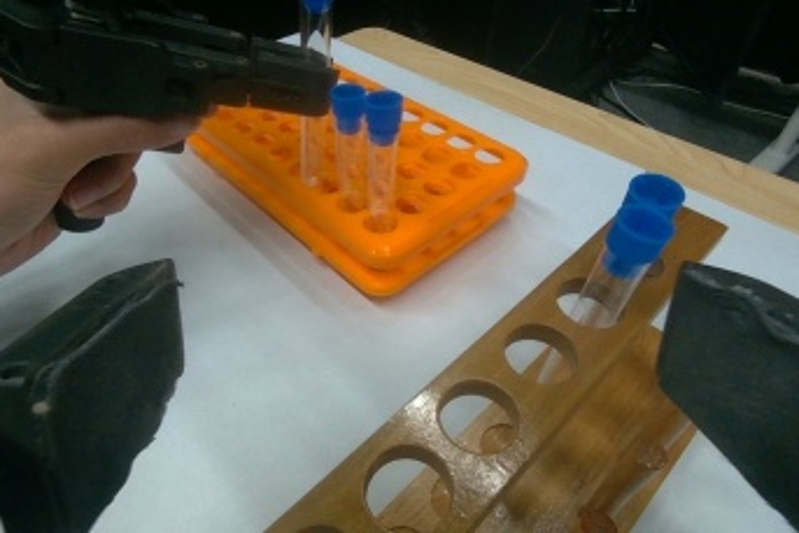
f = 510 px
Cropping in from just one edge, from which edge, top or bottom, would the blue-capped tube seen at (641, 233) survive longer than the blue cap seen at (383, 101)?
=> top
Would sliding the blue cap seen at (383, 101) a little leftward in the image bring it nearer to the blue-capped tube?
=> no
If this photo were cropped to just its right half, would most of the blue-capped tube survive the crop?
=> yes
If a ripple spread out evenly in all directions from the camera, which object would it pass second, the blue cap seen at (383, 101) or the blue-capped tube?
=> the blue cap
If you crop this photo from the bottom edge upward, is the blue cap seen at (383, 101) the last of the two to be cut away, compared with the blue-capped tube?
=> yes
